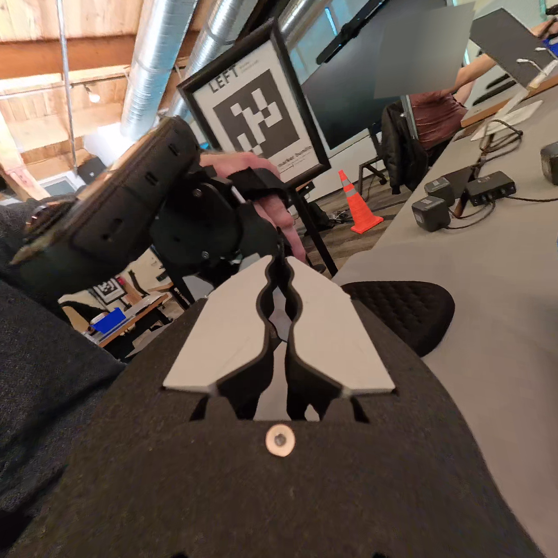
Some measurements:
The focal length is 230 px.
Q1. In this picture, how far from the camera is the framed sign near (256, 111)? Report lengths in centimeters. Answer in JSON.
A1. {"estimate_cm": 54.4}

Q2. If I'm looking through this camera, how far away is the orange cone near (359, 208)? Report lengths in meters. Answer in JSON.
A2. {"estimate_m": 2.583}

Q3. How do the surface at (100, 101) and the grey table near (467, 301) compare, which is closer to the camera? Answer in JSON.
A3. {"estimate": "grey table near (467, 301)"}

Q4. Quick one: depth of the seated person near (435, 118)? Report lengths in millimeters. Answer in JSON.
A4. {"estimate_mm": 1534}

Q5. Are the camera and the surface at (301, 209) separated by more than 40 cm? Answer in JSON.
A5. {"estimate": true}

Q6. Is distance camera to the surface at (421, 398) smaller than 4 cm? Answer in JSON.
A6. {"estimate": false}

